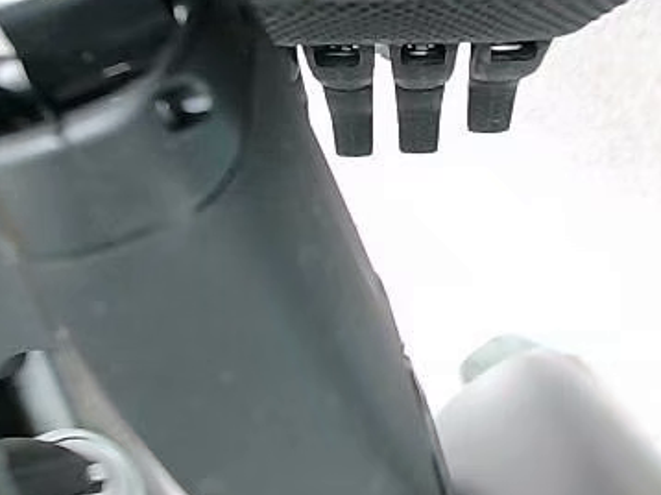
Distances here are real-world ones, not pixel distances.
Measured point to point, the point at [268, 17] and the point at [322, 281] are 4cm apart.
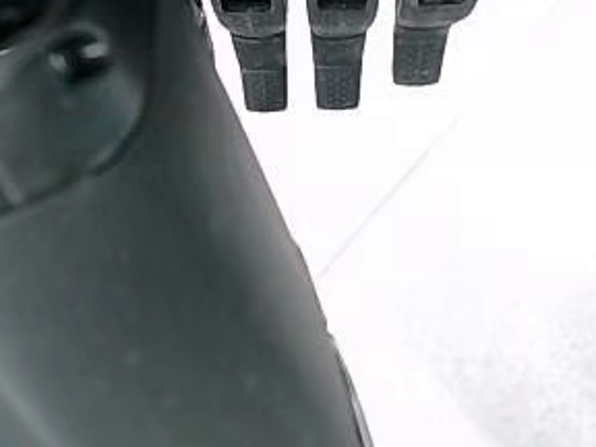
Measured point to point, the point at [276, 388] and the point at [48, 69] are 4cm apart.
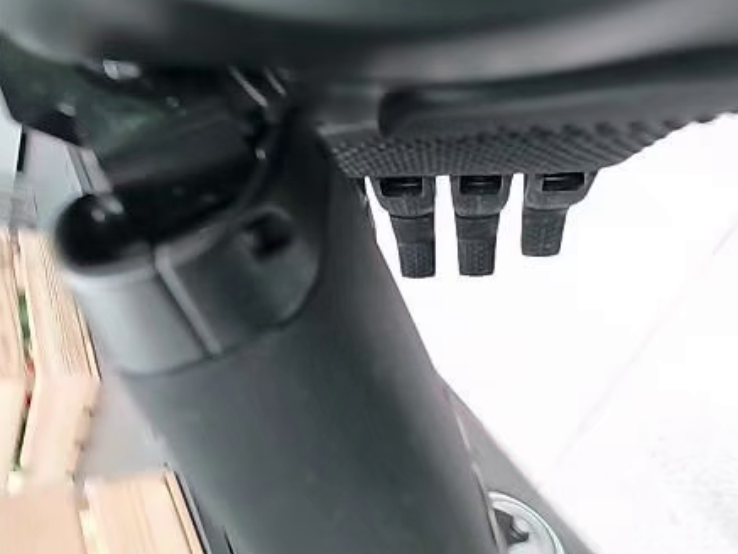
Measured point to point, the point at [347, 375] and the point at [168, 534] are 45cm apart.
